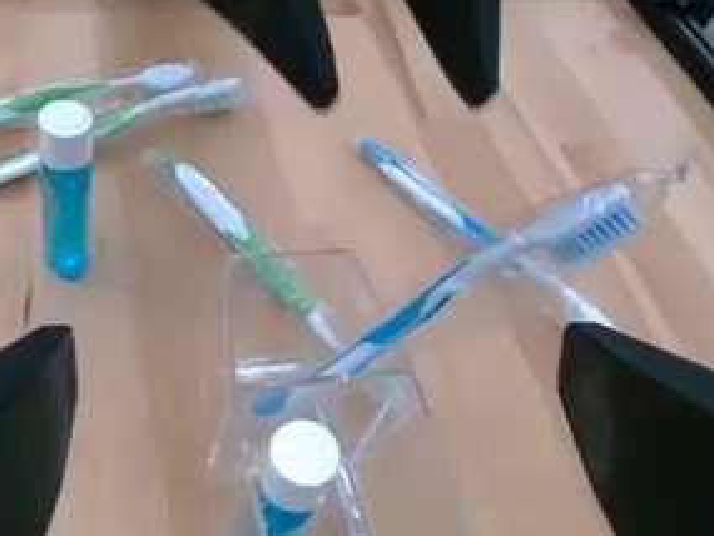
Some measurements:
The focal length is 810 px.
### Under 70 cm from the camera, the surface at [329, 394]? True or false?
true

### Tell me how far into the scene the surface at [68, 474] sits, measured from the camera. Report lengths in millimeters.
323 mm

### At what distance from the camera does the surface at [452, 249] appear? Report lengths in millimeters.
459 mm

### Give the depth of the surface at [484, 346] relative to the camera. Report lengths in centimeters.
42.3 cm

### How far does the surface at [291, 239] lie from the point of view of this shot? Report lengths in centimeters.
43.2 cm

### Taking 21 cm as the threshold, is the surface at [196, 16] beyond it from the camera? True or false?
true

